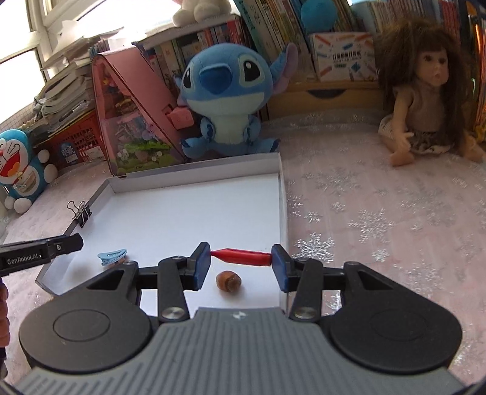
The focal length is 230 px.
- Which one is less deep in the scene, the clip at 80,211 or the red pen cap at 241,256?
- the red pen cap
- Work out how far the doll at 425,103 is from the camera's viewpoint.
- 24.8 cm
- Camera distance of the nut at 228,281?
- 18.2 cm
